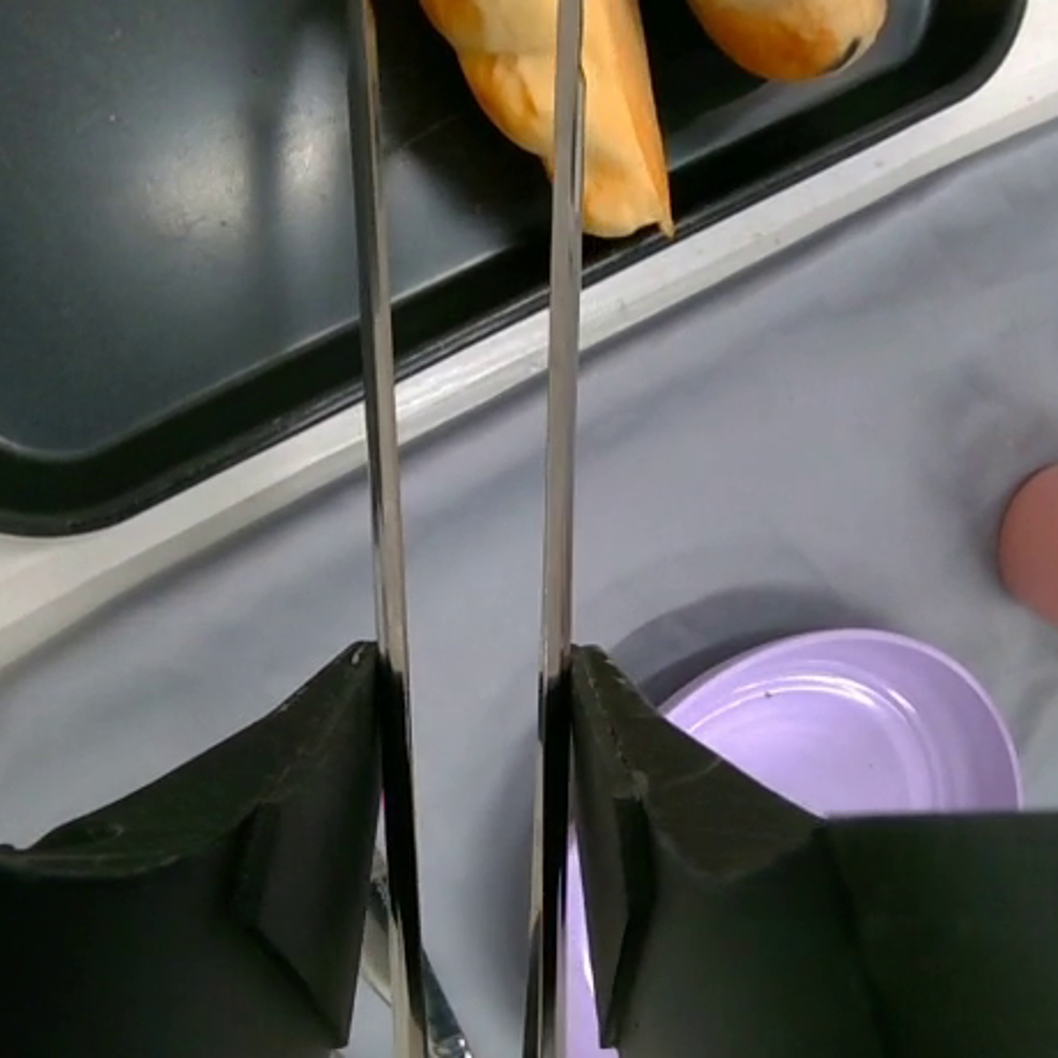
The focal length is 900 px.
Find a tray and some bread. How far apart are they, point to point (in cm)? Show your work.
Tray: at (58, 224), depth ≈ 21.1 cm
Bread: at (780, 40), depth ≈ 21.7 cm
Difference across the image ≈ 17.9 cm
Depth difference = 21.7 − 21.1 = 0.6 cm
Total distance = √(difference across the image² + depth difference²) = √(17.9² + 0.6²) = 17.9 cm
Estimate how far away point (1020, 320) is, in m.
0.316
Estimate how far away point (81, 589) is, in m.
0.230
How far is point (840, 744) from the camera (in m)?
0.328
